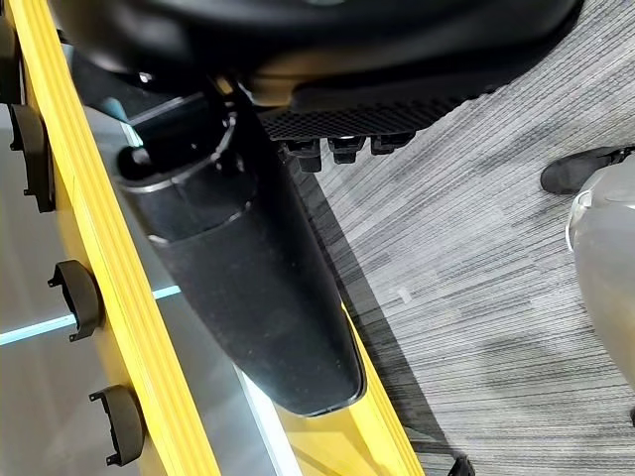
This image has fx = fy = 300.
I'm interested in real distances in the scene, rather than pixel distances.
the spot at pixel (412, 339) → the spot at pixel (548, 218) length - 413 millimetres
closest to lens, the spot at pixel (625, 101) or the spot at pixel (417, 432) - the spot at pixel (625, 101)
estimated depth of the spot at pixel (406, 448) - 648 millimetres
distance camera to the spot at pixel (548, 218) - 539 millimetres
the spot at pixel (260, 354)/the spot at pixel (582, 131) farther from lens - the spot at pixel (582, 131)
